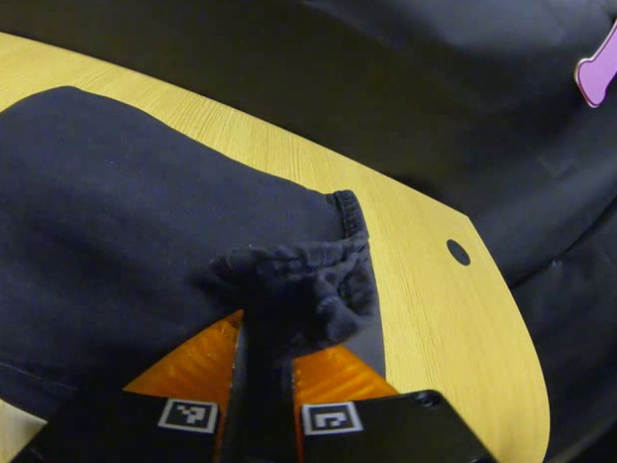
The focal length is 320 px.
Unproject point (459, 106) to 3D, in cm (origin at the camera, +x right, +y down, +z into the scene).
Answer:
(22.0, -19.1, 38.2)

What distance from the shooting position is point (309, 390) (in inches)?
3.77

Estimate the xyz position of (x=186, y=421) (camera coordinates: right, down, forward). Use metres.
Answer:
(-0.030, 0.060, 0.066)

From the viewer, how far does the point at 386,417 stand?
0.07 m

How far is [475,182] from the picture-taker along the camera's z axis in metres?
0.46

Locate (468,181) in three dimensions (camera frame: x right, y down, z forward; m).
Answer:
(0.263, -0.083, 0.464)

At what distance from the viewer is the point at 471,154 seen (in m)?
0.43

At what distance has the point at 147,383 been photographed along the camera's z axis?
0.09 meters

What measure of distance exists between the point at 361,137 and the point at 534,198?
1.091 feet

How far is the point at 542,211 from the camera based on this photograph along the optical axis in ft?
1.50

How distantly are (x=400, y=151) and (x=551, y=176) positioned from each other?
0.929ft

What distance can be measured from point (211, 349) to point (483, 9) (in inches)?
18.08

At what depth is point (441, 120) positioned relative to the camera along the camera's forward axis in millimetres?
405

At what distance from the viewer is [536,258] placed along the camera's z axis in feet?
1.71

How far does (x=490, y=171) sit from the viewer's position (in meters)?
0.44

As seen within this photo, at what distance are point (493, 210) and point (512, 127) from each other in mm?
166
